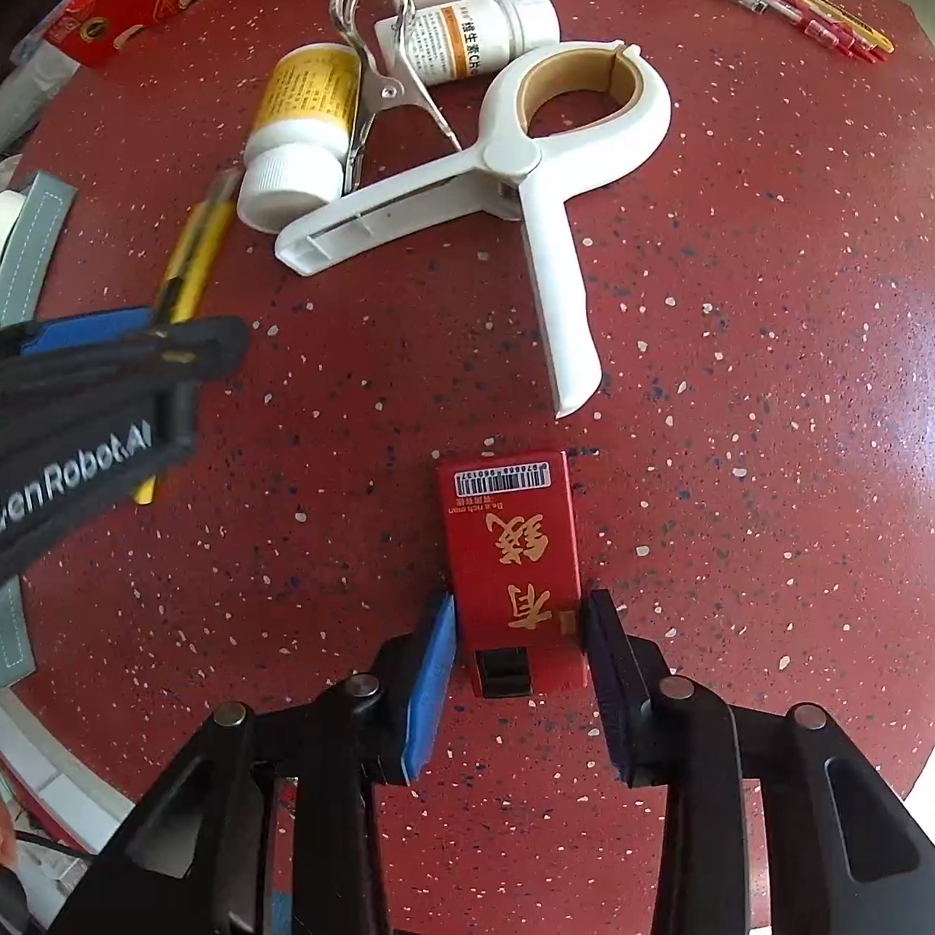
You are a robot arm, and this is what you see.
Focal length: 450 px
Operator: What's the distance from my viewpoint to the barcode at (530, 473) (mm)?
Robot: Depth: 117 millimetres.
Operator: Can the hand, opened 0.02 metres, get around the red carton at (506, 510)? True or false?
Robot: false
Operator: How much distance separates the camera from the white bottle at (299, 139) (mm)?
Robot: 99 millimetres, roughly.
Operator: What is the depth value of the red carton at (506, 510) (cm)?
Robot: Around 11.8 centimetres.
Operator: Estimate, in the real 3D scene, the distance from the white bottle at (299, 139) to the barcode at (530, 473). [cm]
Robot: Best guess: 13.2 centimetres.
